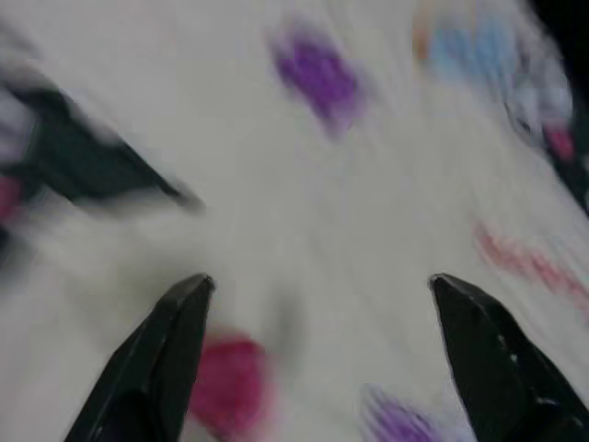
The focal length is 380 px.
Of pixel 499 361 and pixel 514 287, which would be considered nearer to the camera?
pixel 499 361

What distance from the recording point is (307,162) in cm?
28.3

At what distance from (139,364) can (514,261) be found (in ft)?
1.182

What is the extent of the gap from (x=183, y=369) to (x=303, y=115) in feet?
0.818

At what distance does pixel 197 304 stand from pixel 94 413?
37mm

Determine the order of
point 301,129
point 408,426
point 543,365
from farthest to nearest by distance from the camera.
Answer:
point 301,129, point 408,426, point 543,365

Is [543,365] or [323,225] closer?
[543,365]

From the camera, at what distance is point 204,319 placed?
103 millimetres

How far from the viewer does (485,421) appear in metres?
0.078

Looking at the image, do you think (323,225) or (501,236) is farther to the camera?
(501,236)

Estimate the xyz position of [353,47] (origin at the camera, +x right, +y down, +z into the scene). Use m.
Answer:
(0.055, -0.162, 0.355)

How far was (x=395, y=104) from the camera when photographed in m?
0.347

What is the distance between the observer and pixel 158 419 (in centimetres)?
7.0

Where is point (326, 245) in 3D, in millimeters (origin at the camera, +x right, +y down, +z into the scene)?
(21, 18, 254)

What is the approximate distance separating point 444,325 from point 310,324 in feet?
0.443

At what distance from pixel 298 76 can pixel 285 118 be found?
4.8 centimetres

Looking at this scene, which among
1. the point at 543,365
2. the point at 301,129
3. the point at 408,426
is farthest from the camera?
the point at 301,129

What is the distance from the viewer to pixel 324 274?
0.245 metres

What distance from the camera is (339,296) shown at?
243 millimetres

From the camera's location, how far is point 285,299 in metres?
0.229

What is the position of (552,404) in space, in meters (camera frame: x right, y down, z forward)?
(0.044, 0.032, 0.064)

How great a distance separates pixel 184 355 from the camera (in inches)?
3.31

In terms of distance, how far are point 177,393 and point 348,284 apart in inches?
7.10
